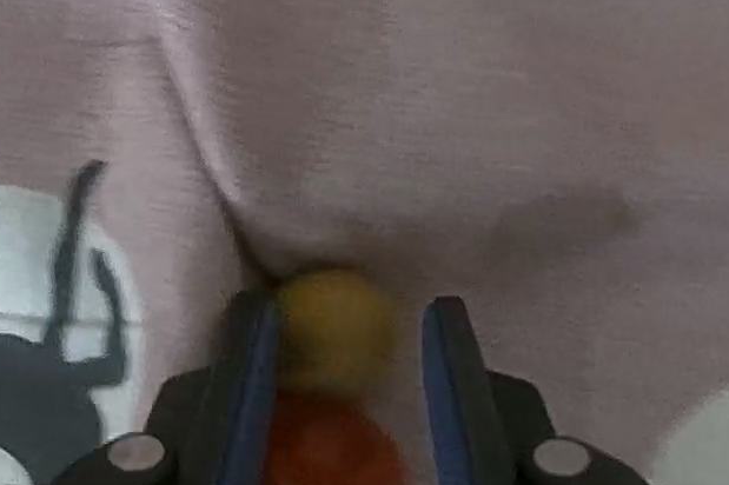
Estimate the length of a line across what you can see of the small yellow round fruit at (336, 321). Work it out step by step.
Physical size ~ 2.3 cm
Edge pixels: (336, 268), (336, 398)
Size in pixels = 398 - 268 = 130 px
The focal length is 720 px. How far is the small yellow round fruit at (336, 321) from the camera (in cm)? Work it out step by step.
Distance = focal length * physical size / size in pixels = 720 * 2.3 / 130 = 12.7 cm
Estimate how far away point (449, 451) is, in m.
0.090
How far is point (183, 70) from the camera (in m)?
0.111
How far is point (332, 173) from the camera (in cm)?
12.5
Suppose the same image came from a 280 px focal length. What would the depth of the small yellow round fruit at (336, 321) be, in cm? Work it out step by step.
Distance = focal length * physical size / size in pixels = 280 * 2.3 / 130 = 5.0 cm
